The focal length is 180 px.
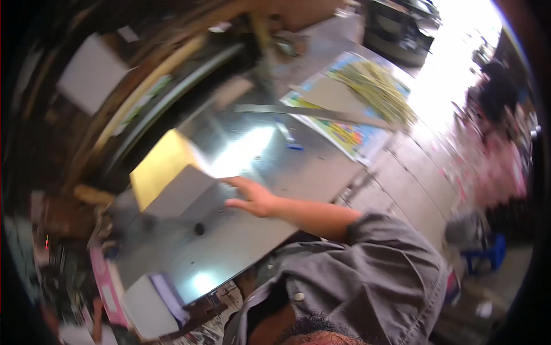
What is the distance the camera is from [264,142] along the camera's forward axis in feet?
3.08

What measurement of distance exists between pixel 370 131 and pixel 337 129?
10.7cm

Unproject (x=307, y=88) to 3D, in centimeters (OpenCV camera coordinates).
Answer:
(13.0, -29.6, 56.5)

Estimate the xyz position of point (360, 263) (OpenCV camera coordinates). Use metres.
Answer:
(0.119, 0.119, 0.192)

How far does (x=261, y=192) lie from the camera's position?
443mm

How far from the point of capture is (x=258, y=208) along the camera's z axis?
40.5cm

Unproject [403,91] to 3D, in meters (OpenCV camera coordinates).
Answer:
(0.491, -0.301, 0.469)

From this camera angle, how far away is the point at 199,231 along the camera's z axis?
0.51 metres

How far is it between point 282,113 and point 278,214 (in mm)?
342

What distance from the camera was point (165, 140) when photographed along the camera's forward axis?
45.5 cm

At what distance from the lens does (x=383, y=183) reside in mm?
1073

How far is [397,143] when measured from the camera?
3.664ft

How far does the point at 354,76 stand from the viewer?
0.52 m

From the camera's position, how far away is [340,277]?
0.19 m
